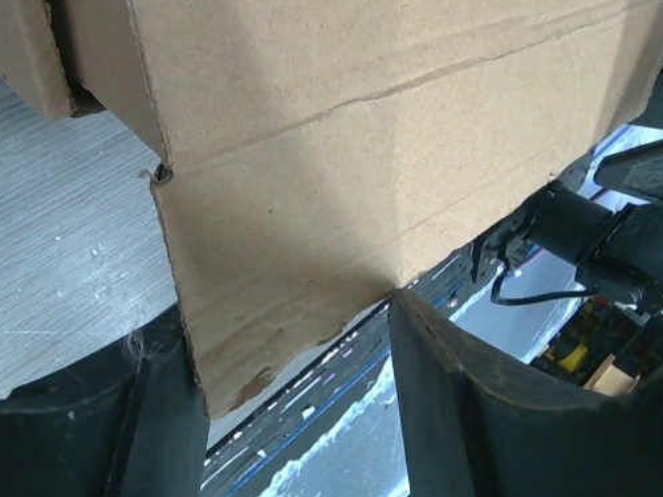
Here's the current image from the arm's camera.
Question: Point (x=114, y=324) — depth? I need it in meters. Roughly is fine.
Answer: Roughly 0.23 m

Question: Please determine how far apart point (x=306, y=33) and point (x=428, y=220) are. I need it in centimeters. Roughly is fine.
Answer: Roughly 7 cm

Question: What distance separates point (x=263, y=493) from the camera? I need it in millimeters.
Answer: Roughly 439 mm

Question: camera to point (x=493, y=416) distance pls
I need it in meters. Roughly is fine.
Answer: Roughly 0.07 m

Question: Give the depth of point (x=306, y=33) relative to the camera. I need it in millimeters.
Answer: Roughly 88 mm

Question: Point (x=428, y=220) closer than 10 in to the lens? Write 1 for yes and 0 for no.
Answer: 1

